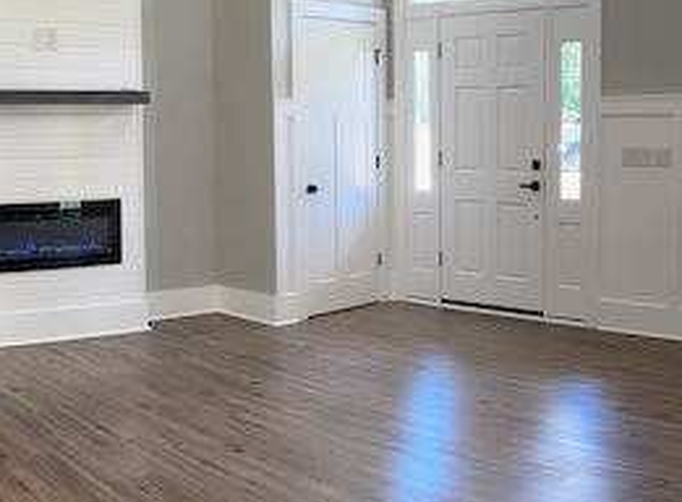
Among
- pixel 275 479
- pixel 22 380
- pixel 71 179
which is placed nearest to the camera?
pixel 275 479

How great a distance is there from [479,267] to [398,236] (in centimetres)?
77

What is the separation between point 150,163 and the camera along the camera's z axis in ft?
26.3

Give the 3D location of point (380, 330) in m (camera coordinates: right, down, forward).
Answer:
(0.26, 0.55, 7.70)

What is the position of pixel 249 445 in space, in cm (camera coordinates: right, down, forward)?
(-41, 87, 492)

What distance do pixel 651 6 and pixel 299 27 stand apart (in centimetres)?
230

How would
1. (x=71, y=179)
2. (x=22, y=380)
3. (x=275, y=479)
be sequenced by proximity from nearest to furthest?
(x=275, y=479)
(x=22, y=380)
(x=71, y=179)

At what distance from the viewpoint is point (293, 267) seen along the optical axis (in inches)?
314

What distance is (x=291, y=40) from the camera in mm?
7809

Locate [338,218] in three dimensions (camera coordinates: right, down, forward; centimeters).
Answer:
(-3, -23, 834)

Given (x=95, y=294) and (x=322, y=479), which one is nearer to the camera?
(x=322, y=479)

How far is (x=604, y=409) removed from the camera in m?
5.60

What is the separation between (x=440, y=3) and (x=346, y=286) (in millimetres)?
2177

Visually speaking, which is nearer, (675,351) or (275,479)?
(275,479)

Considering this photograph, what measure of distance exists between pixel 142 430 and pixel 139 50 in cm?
335

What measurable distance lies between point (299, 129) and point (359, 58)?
34.5 inches

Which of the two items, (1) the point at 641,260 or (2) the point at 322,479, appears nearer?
(2) the point at 322,479

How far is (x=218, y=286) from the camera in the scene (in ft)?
27.6

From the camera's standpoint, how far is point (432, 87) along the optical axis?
8.56 metres

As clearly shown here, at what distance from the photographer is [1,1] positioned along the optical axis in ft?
22.8

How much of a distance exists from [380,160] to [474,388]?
10.1 ft

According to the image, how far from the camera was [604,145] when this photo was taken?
766 centimetres

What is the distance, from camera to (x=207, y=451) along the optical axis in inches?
190
